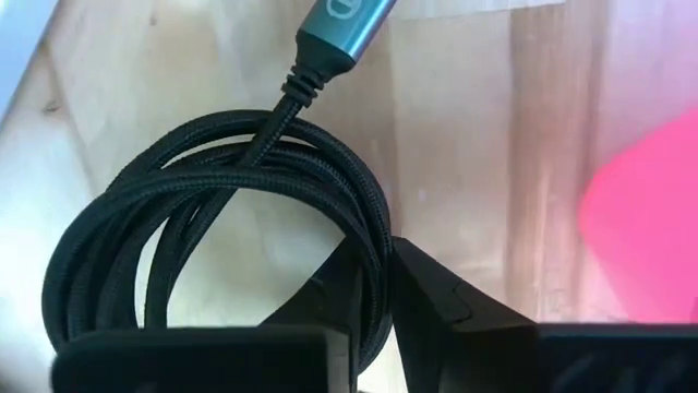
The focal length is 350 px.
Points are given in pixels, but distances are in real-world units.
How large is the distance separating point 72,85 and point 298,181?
0.067 metres

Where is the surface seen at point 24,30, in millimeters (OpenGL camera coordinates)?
(-78, 40, -85)

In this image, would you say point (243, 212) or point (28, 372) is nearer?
point (243, 212)

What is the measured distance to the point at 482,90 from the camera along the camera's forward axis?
0.093m

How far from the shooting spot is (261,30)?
3.48 inches

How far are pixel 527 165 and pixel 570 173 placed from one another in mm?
13

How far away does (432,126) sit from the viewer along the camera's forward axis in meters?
0.097

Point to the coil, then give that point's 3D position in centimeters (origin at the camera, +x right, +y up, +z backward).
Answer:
[370,268], at (0.6, -1.9, -9.1)

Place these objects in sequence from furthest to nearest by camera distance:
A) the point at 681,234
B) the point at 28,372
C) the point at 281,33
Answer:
the point at 28,372, the point at 681,234, the point at 281,33

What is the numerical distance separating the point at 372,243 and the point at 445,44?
0.055m

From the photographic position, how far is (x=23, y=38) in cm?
8.6

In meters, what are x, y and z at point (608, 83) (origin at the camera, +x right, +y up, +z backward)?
(0.069, 0.030, -0.093)

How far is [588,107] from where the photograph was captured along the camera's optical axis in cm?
9.5

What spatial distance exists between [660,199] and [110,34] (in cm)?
15.9

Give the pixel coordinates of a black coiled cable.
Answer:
(219, 207)

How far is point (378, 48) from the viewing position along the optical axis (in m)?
0.090

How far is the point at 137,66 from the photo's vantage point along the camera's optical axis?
92 millimetres

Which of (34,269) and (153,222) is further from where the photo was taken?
(34,269)

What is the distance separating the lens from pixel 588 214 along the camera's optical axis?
107 millimetres
